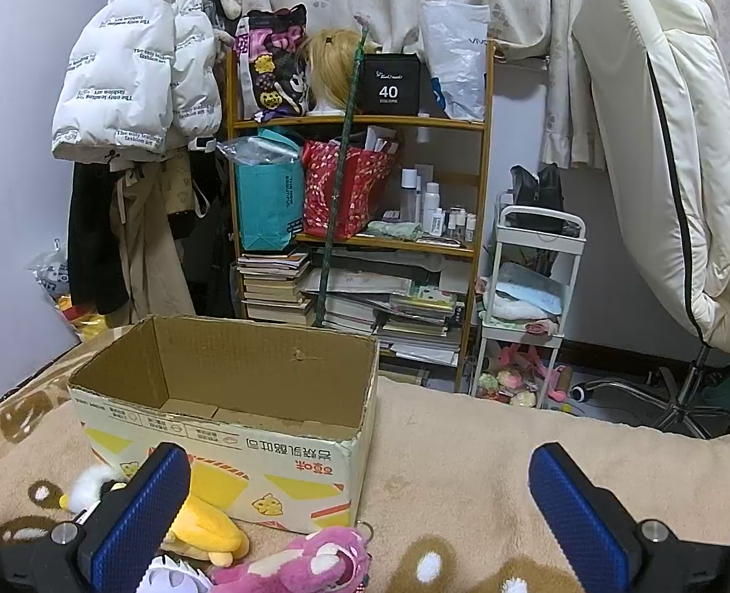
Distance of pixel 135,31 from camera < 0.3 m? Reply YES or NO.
NO
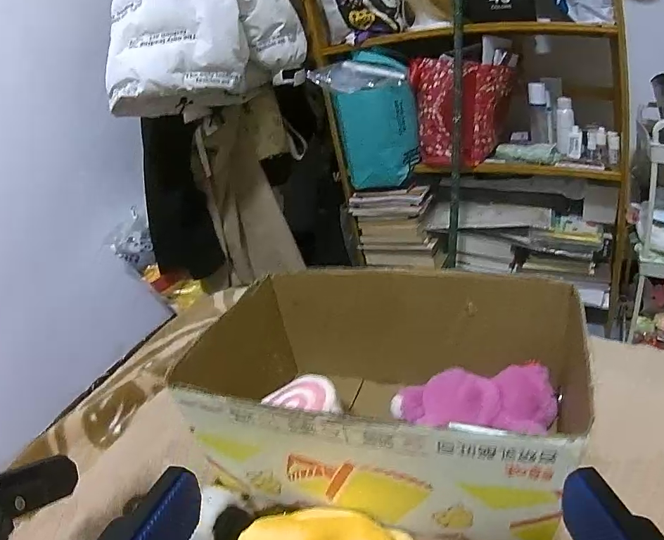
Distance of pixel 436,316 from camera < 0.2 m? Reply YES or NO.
NO
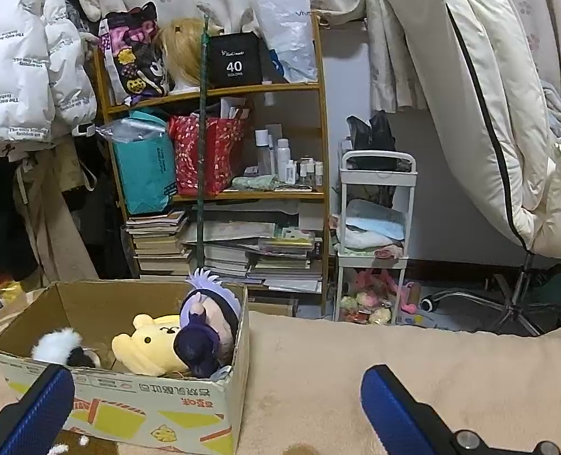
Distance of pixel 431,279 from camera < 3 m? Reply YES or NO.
YES
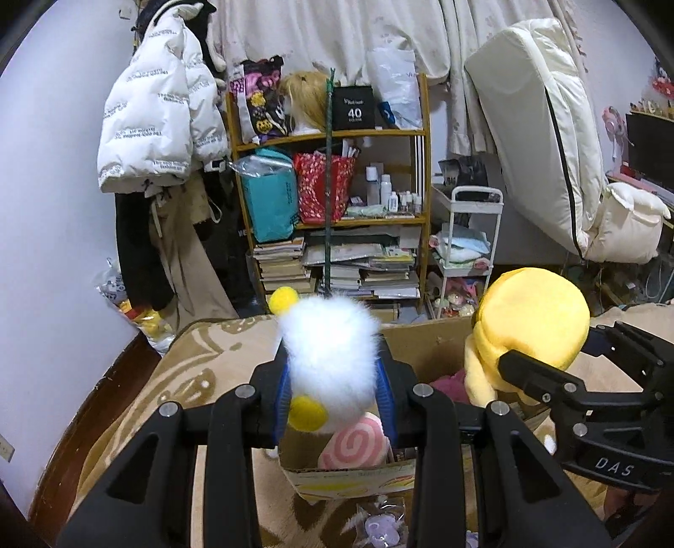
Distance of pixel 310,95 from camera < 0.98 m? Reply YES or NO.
YES
